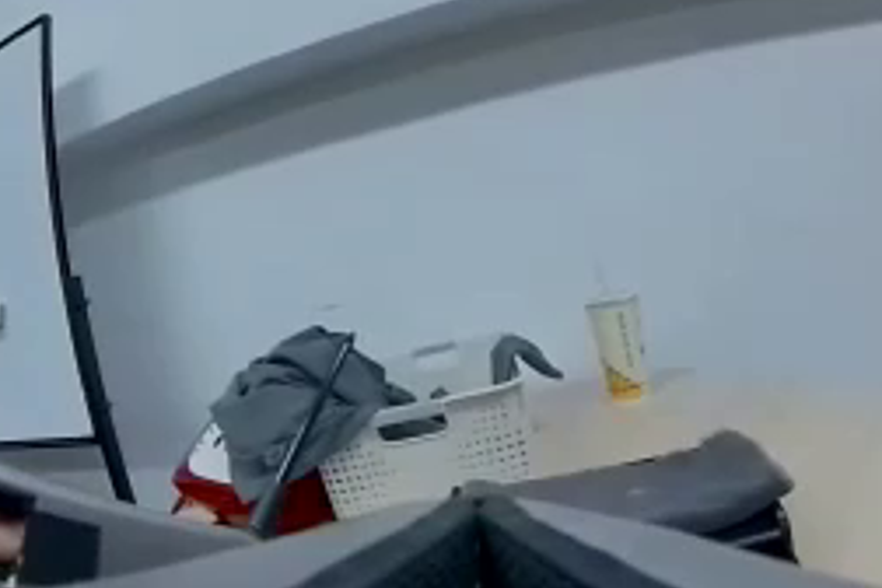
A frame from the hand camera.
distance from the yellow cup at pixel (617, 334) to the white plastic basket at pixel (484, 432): 30.9cm
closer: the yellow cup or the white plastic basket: the white plastic basket
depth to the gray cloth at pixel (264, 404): 50.9cm
